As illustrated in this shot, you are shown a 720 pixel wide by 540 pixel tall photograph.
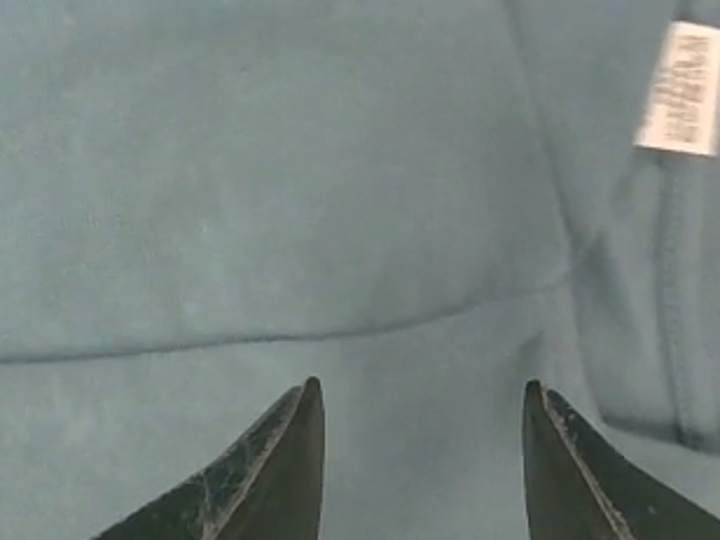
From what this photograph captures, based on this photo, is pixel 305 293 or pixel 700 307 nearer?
pixel 305 293

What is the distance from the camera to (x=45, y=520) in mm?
174

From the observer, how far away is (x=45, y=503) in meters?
0.173

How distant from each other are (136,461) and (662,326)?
113 mm

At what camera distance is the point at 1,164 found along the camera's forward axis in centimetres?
16.0

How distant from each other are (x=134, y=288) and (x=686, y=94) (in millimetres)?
117

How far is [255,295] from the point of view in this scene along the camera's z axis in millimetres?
174

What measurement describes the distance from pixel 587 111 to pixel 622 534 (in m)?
0.115

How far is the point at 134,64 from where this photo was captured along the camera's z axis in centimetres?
16.1

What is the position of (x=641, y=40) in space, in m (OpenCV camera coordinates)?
(0.057, -0.046, 0.181)

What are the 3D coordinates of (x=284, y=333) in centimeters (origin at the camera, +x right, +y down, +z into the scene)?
(-1.4, 1.2, 17.7)

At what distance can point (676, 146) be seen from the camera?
188mm

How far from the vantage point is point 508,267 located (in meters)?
0.185

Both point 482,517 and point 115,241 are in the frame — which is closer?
point 115,241

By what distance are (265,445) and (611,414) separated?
10.5 cm

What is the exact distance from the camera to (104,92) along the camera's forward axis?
0.161 m

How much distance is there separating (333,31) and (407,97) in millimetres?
18

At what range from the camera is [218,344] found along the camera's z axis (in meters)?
0.175

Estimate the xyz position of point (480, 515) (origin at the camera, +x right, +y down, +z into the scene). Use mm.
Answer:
(26, 52, 193)

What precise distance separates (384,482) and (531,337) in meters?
0.043
